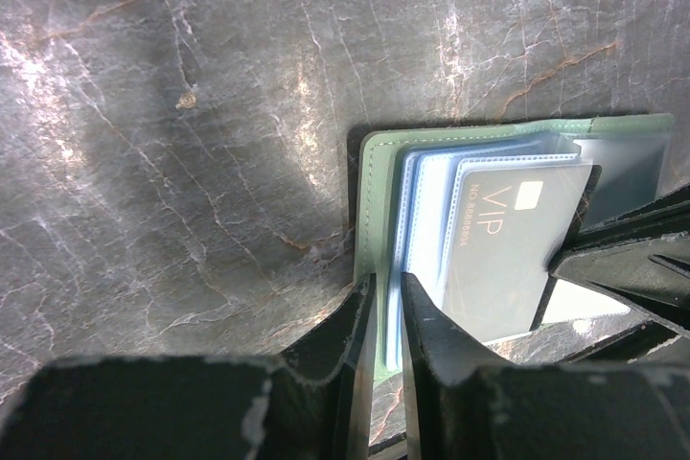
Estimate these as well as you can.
Find: distance between gripper tips and the grey credit card located at (505, 244). (Unit: cm)
approximately 4.7 centimeters
what sideways move puts the gripper in line with the card holder located at (374, 182)? (Unit: cm)
0.4 centimeters to the left
Project the fingertip-to-card holder located at (374, 182) vector onto the approach axis: how long is it? (Unit: cm)
approximately 1.6 centimeters
